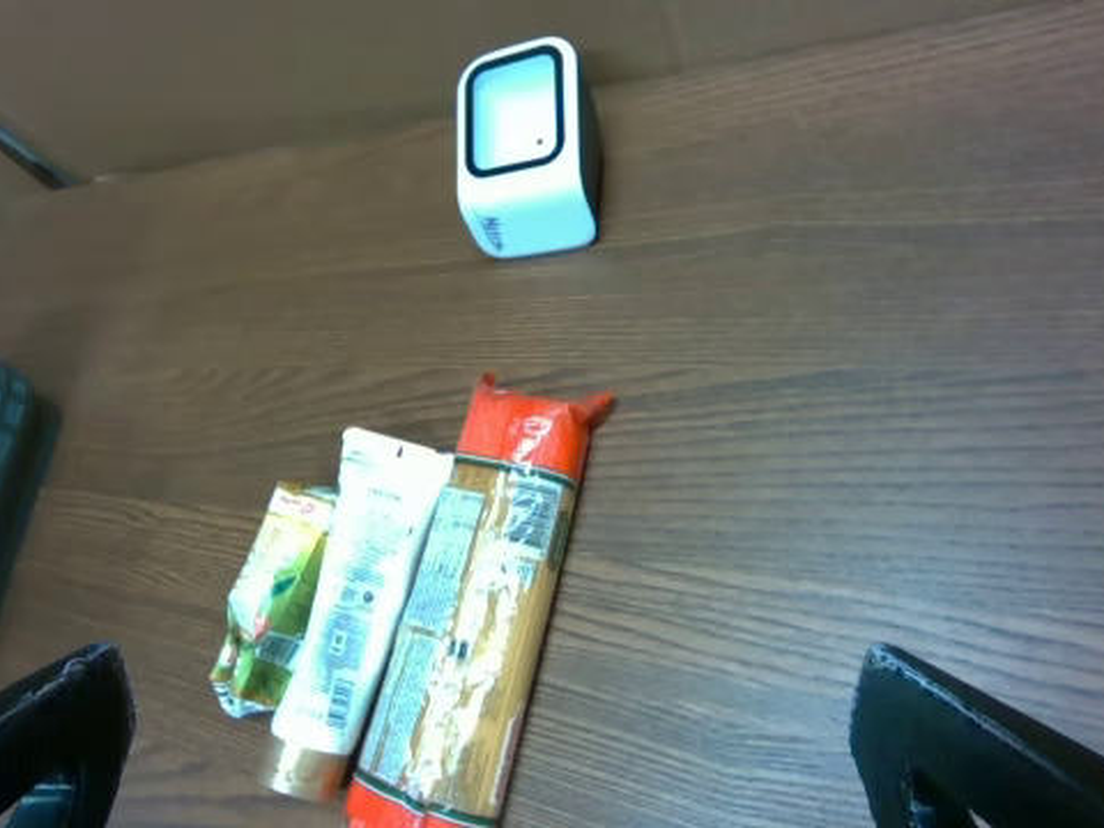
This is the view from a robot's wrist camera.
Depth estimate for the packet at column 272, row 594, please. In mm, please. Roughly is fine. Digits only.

446

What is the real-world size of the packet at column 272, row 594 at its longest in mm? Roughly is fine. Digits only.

141

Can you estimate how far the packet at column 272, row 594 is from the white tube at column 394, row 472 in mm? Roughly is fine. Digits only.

103

